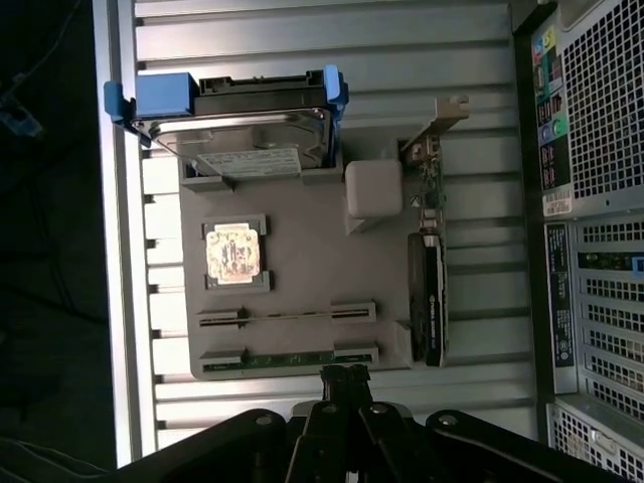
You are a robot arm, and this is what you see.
In this image, the green ram at <293, 358> is behind the hard drive at <247, 136> by roughly 11 cm.
Of point <22, 437> and point <602, 431>, the one sitting further away is point <22, 437>.
The thin ram at <287, 317> and the green ram at <293, 358> sit about 4 cm from each other.
By my estimate, the thin ram at <287, 317> is 31 cm from the camera.
